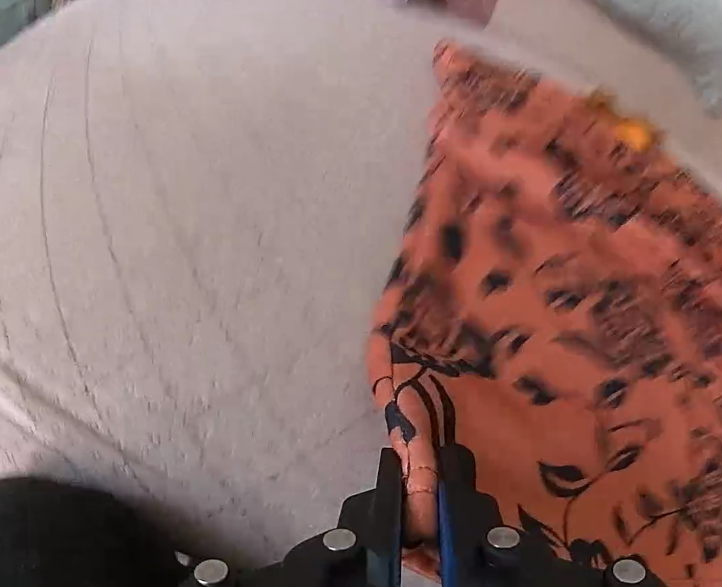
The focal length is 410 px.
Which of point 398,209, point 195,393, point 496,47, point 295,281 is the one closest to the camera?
point 195,393

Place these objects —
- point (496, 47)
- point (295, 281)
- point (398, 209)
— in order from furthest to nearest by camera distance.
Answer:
point (496, 47) → point (398, 209) → point (295, 281)

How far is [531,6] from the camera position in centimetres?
49.3

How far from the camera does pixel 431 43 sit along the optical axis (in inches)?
17.34

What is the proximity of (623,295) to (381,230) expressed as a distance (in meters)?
0.195

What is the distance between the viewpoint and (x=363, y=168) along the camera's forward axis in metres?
0.277

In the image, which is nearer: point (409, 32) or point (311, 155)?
point (311, 155)

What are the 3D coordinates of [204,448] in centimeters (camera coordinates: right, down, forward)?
(-7.1, 6.5, 16.4)

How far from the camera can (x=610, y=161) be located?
0.377 meters

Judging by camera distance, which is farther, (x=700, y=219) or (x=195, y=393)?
(x=700, y=219)

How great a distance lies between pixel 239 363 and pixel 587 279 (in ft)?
0.790

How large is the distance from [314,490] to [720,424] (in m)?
0.343

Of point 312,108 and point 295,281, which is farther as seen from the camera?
point 312,108

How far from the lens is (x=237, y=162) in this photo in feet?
0.832

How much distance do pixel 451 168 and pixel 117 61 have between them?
13.01 inches

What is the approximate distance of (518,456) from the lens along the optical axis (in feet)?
0.594

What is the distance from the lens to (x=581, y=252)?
28.1 centimetres

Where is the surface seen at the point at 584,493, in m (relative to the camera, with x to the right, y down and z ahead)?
(0.121, 0.107, 0.182)

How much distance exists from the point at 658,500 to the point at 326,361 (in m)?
0.231

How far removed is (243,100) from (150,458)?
26.0 cm

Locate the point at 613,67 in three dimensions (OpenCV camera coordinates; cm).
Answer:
(39.9, -40.1, 52.1)

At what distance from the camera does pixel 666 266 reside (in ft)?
1.028

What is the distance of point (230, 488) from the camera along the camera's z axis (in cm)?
15.7
